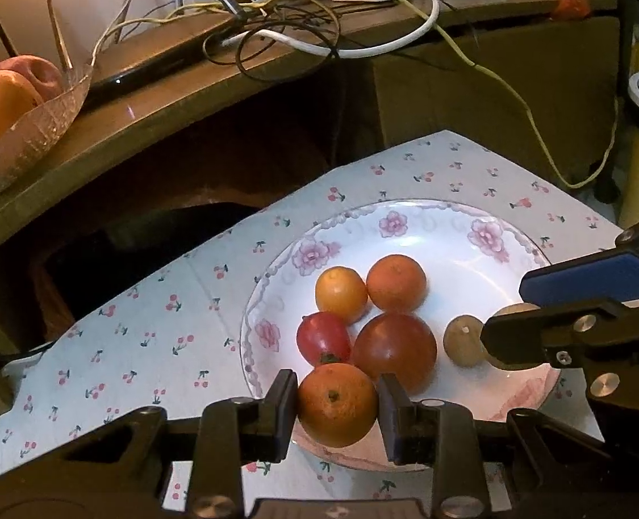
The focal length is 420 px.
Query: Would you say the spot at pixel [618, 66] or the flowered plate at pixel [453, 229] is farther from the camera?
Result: The spot at pixel [618, 66].
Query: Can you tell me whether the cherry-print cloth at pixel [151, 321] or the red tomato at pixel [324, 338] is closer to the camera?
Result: The red tomato.
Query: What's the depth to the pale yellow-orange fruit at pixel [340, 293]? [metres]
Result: Approx. 0.237 metres.
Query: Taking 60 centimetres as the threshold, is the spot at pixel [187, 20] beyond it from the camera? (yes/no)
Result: No.
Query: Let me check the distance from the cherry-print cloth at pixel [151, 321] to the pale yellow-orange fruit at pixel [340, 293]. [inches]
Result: Approx. 6.1 inches.
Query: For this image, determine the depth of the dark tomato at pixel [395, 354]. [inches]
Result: Approx. 7.7 inches.
